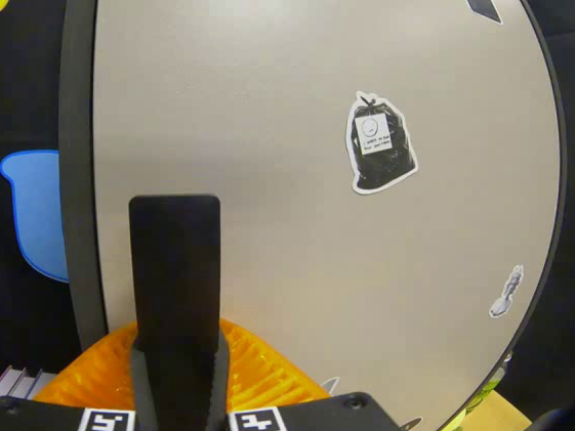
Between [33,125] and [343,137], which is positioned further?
[33,125]

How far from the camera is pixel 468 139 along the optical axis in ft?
0.574

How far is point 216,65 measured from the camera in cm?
12.8

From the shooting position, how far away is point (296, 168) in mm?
147

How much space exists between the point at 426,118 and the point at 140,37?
5.85 inches

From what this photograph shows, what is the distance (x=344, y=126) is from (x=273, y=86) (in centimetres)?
3.9

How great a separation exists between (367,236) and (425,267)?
0.050 meters

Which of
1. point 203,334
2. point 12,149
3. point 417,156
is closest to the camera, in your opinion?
point 203,334

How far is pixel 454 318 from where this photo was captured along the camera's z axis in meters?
0.203

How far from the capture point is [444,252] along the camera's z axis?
0.601 feet

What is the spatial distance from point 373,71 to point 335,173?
2.46 inches

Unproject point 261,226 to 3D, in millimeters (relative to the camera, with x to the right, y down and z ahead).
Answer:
(-11, 6, 147)

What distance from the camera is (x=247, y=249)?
0.483 feet

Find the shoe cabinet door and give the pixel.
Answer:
(320, 111)

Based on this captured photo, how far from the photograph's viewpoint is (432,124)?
6.48 inches

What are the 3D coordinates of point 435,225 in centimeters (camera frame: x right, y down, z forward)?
(8.4, 0.8, 17.6)

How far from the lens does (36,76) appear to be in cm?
44.6

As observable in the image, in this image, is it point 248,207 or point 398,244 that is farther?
point 398,244
